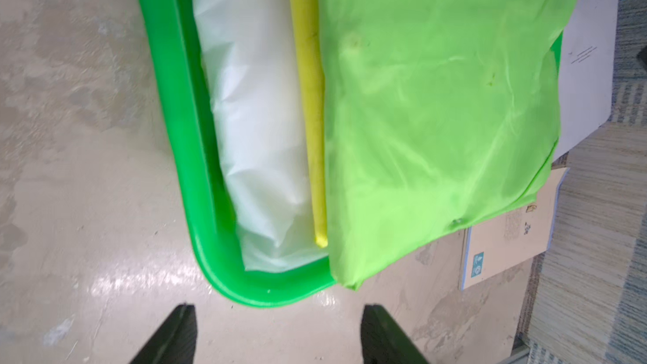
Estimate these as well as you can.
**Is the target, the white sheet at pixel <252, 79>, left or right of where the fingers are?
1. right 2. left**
2

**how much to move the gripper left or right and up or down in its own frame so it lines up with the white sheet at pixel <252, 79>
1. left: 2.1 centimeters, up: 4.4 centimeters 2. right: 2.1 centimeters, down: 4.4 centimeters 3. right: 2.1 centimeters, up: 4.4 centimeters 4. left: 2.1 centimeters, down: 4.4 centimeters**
1

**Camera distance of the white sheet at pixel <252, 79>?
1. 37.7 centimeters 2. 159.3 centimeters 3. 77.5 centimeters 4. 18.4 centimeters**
4

